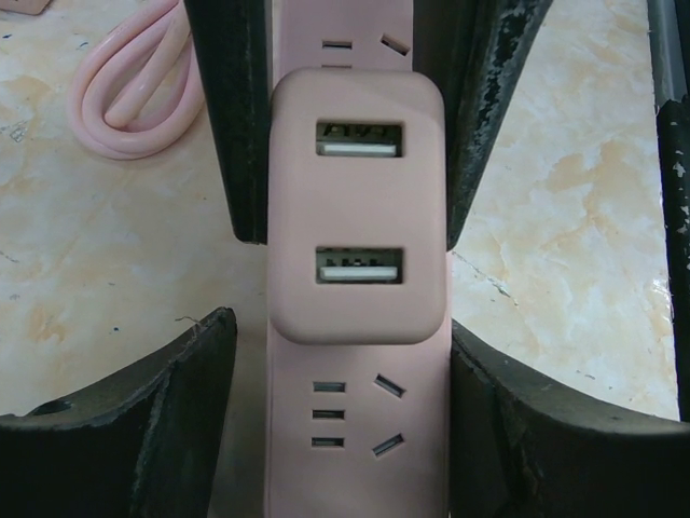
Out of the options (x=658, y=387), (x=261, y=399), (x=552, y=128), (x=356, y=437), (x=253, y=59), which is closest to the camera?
(x=253, y=59)

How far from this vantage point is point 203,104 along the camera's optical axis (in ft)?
0.659

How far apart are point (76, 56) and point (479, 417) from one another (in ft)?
0.733

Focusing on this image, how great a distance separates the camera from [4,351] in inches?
5.48

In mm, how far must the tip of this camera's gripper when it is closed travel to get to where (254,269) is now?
35

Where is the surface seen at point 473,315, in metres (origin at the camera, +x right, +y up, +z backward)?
(0.046, -0.020, -0.168)

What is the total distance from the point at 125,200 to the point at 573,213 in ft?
0.592

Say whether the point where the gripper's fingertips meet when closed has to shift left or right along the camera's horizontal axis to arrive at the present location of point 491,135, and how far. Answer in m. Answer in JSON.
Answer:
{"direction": "right", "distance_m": 0.027}

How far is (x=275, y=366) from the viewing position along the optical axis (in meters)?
0.104

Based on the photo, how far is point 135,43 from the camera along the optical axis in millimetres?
203

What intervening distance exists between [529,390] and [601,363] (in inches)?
3.89

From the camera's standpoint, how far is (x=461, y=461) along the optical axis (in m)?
0.106

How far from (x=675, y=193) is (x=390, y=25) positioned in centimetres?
17.5

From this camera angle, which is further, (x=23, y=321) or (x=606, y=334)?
(x=606, y=334)

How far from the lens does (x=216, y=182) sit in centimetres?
18.2

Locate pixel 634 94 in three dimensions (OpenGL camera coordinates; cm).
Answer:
(15.0, 8.5, -24.5)

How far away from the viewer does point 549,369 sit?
0.161m

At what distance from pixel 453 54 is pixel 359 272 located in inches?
1.30

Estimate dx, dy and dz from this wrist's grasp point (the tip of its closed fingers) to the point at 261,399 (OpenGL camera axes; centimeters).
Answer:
(-2.0, -2.4, 0.6)

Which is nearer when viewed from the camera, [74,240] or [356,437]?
[356,437]

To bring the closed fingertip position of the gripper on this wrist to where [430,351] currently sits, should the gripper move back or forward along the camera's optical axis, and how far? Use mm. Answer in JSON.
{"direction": "back", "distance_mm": 40}

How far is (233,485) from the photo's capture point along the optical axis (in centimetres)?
13.0

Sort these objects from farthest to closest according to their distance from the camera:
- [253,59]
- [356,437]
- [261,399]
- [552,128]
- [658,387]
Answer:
[552,128] > [658,387] > [261,399] > [356,437] > [253,59]

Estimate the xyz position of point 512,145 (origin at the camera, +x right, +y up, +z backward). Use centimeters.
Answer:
(7.6, 5.2, -21.4)

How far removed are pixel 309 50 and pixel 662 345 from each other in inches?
6.34

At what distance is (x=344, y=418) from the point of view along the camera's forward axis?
4.13 inches
